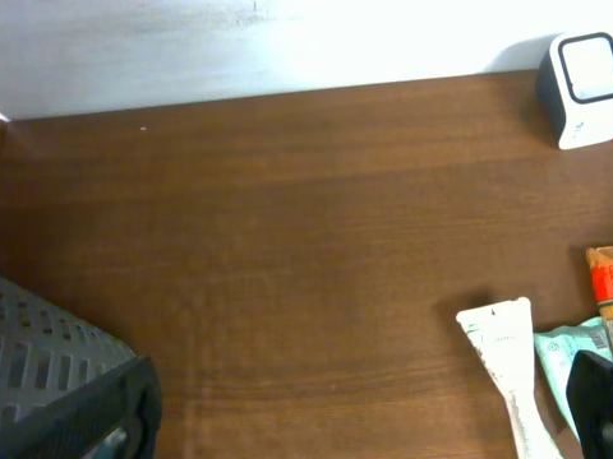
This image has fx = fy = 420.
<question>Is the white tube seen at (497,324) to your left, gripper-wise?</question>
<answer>no</answer>
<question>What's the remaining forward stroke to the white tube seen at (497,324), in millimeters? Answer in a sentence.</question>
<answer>The axial distance from the jaws to the white tube seen at (497,324) is 275 millimeters.</answer>
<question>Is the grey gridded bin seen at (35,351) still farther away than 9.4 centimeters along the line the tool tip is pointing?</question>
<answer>yes</answer>
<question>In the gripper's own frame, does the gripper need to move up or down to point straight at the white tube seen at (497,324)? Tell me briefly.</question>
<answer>The gripper should go down.</answer>
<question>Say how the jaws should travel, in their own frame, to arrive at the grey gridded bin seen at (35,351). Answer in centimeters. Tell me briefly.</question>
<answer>Move 22.5 centimeters left, 12.4 centimeters down and 14.2 centimeters forward.</answer>
